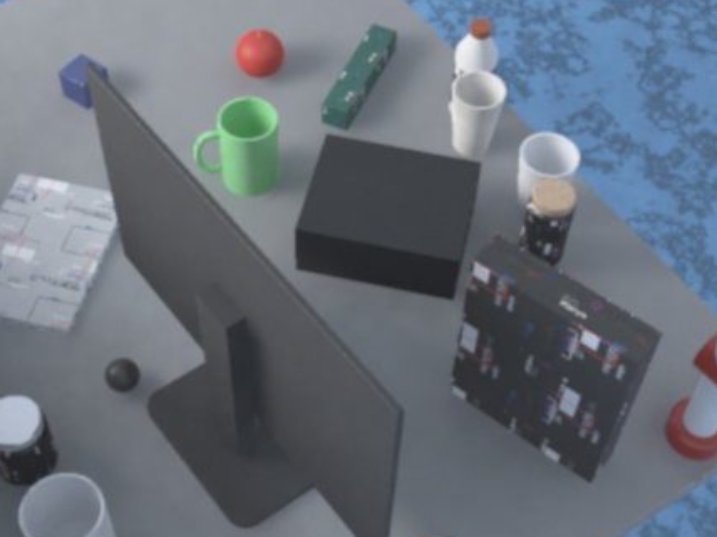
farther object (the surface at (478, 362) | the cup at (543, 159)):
the cup at (543, 159)
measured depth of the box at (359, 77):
1.78 m
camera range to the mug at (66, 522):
1.38 m
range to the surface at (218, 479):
1.41 m
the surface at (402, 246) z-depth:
1.53 m
